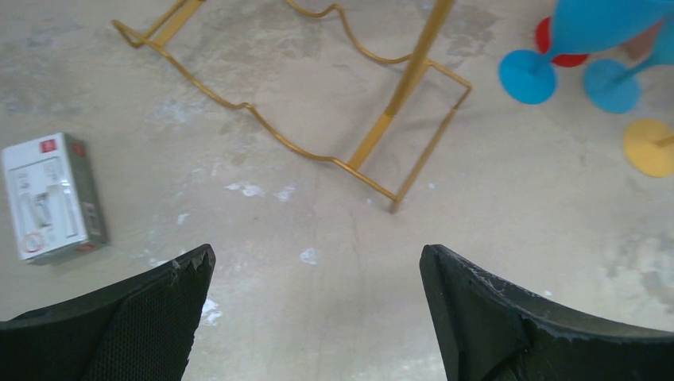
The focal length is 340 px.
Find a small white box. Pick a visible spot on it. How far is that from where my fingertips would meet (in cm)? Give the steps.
Where the fingertips would meet: at (324, 251), depth ≈ 14.8 cm
Small white box: at (52, 199), depth ≈ 30.2 cm
Forward = object depth − fingertip depth = 30.2 − 14.8 = 15.4 cm
Right of the fingertips ≈ -25.2 cm
Down from the fingertips ≈ -2.0 cm
Total distance = √(forward² + right² + down²) = √(15.4² + (-25.2)² + (-2.0)²) = 29.6 cm
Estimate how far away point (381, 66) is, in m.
0.401
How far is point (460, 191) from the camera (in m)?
0.373
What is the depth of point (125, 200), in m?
0.342
